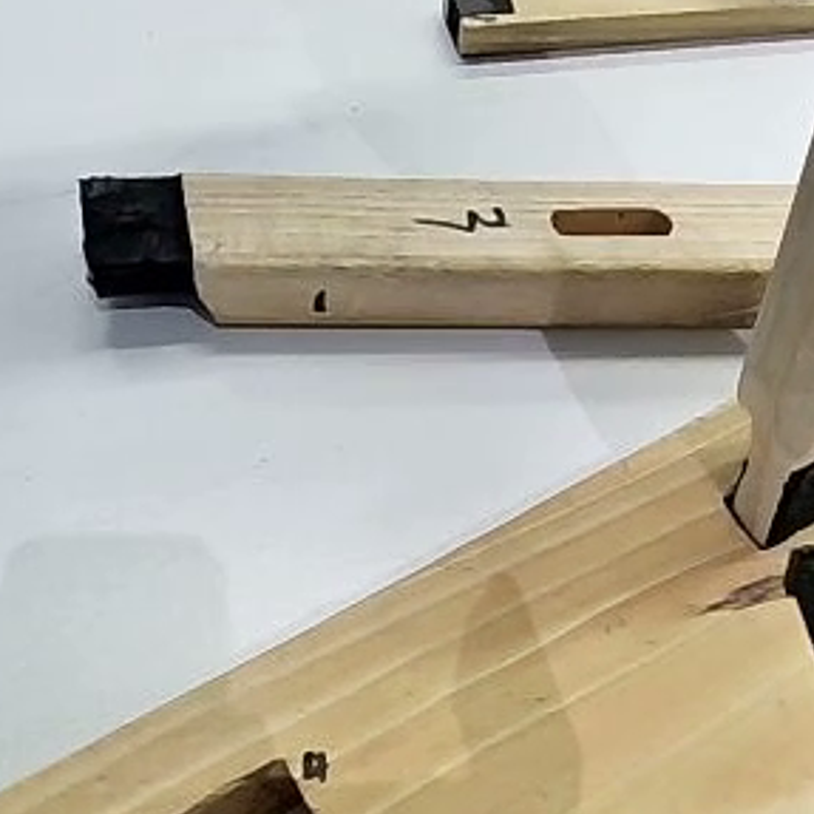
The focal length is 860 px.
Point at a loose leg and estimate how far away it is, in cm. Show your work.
Location: (545, 253)
Edges: (435, 326), (438, 181)
Size in the image = √((438 − 435)² + (326 − 181)²) = 145 px
Real size ≈ 3.5 cm
Distance from the camera = focal length × real size / size in the image = 860 × 3.5 / 145 = 20.8 cm
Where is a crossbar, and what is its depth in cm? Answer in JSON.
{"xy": [662, 4], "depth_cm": 26.9}
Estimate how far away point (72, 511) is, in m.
0.19
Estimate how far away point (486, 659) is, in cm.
15.8
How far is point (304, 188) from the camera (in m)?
0.20
